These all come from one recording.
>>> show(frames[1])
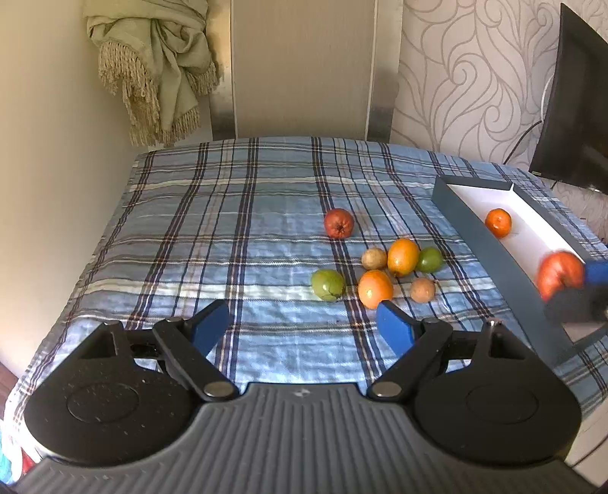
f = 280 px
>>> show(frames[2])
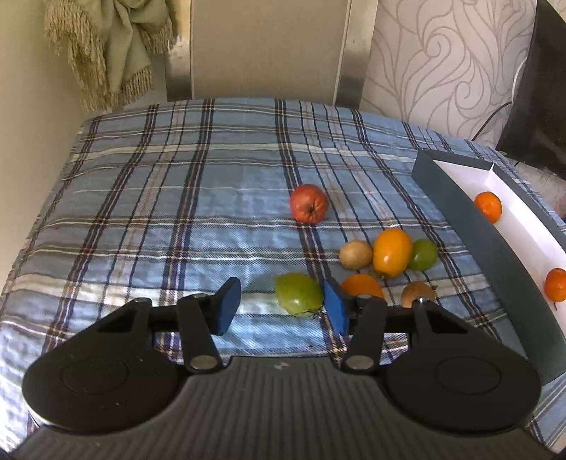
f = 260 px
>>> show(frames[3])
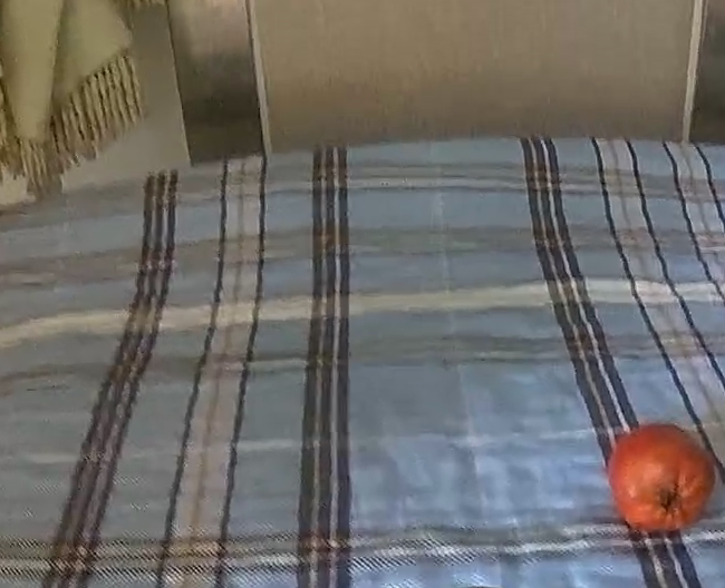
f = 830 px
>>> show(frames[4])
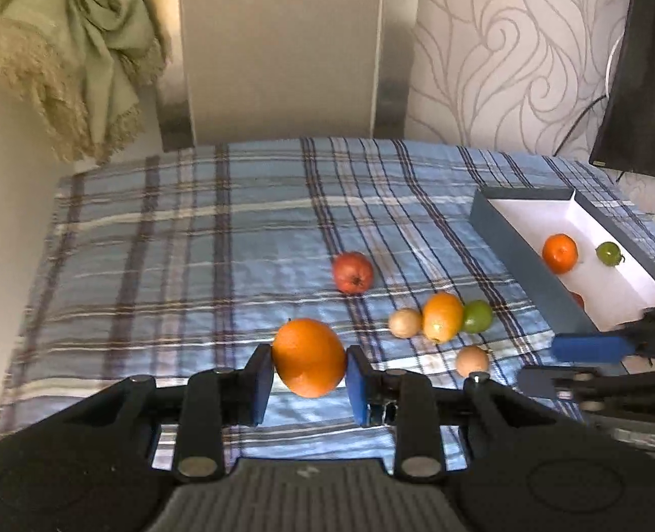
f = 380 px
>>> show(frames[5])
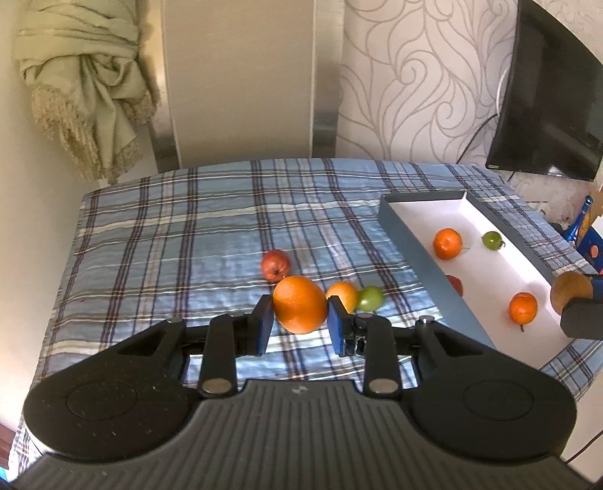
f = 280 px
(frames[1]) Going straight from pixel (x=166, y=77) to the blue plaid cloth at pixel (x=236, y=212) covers 0.288 metres.
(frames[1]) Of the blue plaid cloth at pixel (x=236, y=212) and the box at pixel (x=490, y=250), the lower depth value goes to the box.
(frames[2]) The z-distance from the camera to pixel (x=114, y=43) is 0.268 metres.
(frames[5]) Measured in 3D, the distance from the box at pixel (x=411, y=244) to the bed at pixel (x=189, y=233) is 0.289 metres.
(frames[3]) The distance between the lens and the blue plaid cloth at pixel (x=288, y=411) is 0.313 metres.
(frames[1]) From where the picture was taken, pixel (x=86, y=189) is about 0.365 metres away.
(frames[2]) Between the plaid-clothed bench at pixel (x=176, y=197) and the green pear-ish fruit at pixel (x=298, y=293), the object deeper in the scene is the plaid-clothed bench.
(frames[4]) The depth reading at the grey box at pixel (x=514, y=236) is 0.325 metres.
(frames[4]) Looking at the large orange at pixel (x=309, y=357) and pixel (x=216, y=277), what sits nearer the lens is the large orange at pixel (x=309, y=357).
